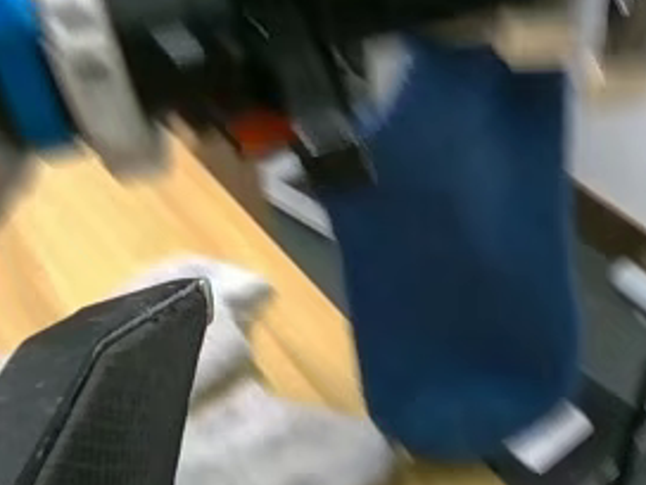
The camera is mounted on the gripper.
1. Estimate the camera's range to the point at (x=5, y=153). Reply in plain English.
The range from the camera to the point at (x=5, y=153) is 0.202 m.
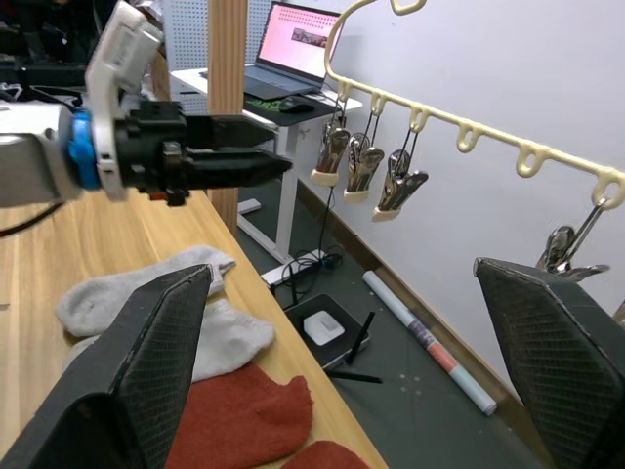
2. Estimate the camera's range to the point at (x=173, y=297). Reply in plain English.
The range from the camera to the point at (x=173, y=297) is 0.078 m.
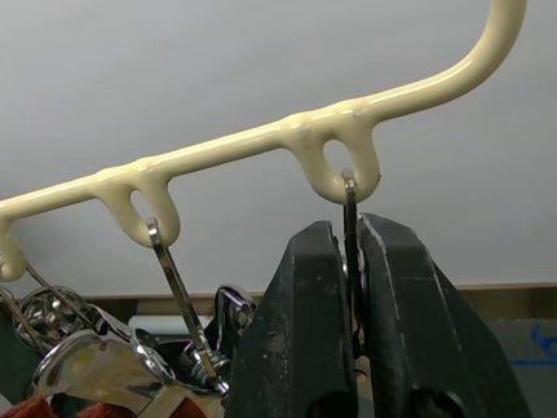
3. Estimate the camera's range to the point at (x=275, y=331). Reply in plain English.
The range from the camera to the point at (x=275, y=331) is 0.070 m.
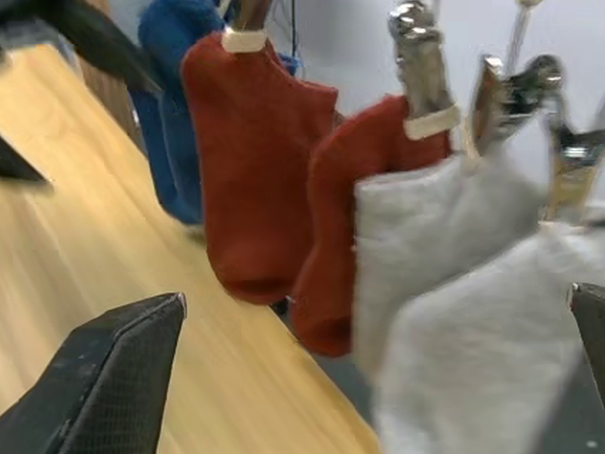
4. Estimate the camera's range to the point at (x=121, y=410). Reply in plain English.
The range from the camera to the point at (x=121, y=410) is 0.075 m.
